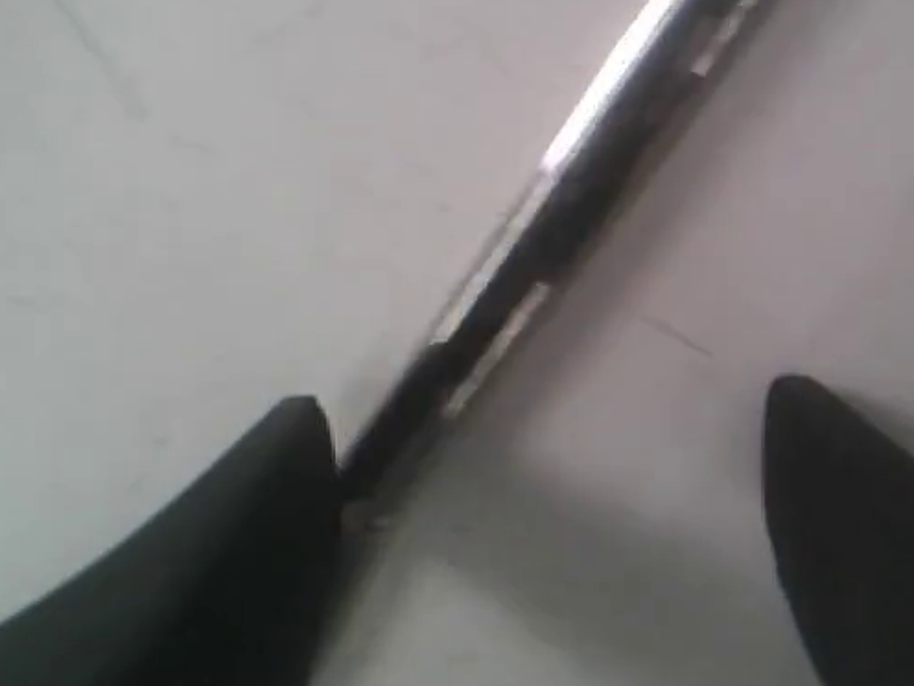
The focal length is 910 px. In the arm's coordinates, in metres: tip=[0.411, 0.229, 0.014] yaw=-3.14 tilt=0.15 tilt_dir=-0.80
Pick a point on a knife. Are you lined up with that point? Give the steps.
Knife: at (627, 96)
Where the gripper would land: (532, 491)
Gap right in the image ≈ 0.011 m
Gap up in the image ≈ 0.053 m
Image right, in the arm's axes = (cos(yaw), sin(yaw)) = (cos(-3.14), sin(-3.14)) = (-1.000, -0.002)
Image up, in the arm's axes = (-sin(yaw), cos(yaw)) = (0.002, -1.000)
Move = gap right × image right + gap up × image up = 0.011 × (-1.000, -0.002) + 0.053 × (0.002, -1.000) = (-0.011, -0.053) m
Target = tip + move = (0.411, 0.229) + (-0.011, -0.053) = (0.400, 0.176) m
Length of the move = √((-0.011)² + (-0.053)²) = 0.054 m
Lined up (within 0.02 m)? 0.054 ≥ 0.02, so no
